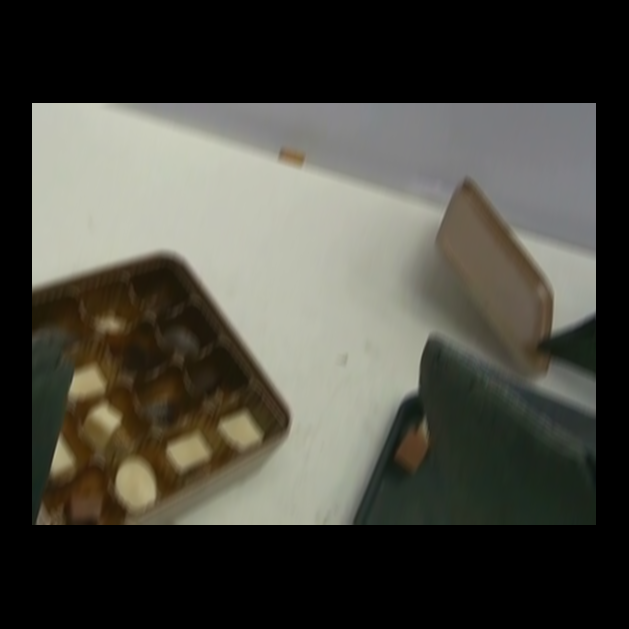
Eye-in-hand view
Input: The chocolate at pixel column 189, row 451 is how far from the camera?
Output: 424 mm
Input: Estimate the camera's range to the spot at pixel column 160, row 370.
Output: 429 mm
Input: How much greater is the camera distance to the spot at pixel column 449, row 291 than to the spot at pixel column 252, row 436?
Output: 240 mm
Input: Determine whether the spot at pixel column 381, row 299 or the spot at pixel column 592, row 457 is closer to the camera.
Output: the spot at pixel column 592, row 457
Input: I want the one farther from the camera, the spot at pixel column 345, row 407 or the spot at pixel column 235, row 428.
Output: the spot at pixel column 345, row 407
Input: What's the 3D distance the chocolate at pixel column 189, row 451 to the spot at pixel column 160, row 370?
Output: 62 mm
